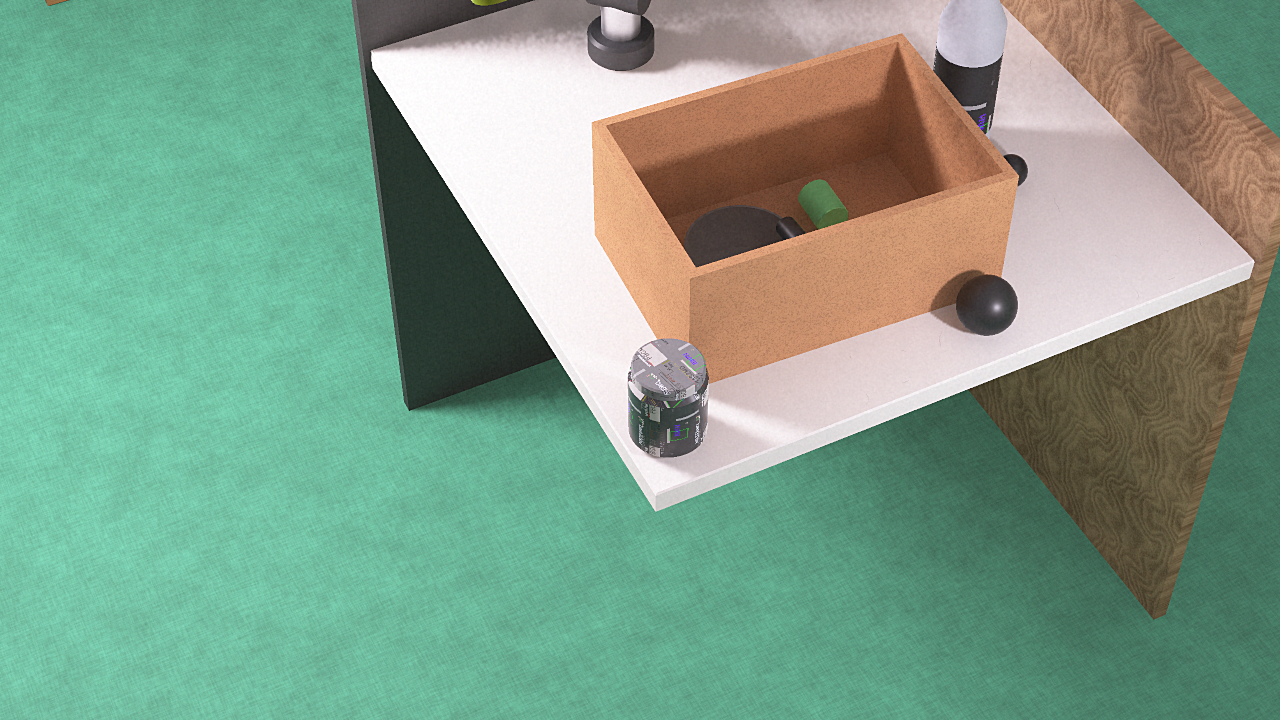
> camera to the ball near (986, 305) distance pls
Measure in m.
2.24 m
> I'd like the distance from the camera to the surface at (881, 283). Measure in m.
2.24 m
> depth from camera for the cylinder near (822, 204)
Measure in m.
2.37 m
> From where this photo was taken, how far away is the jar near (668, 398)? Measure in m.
2.10 m
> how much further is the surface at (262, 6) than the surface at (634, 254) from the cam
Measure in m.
1.50 m
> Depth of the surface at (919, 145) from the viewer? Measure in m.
2.39 m
